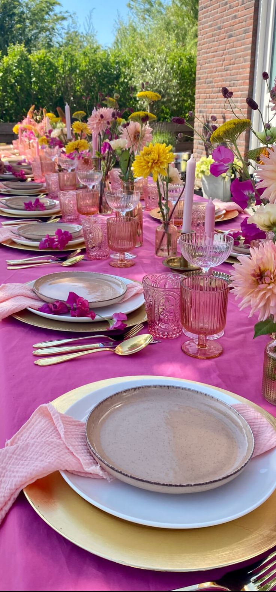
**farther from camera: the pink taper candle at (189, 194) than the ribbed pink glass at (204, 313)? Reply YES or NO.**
YES

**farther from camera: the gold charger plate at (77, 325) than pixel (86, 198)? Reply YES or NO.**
NO

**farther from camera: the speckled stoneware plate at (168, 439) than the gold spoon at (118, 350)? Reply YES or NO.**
NO

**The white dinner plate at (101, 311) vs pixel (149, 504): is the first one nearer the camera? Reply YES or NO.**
NO

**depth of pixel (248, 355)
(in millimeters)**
1317 mm

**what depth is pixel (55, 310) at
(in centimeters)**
141.3 cm

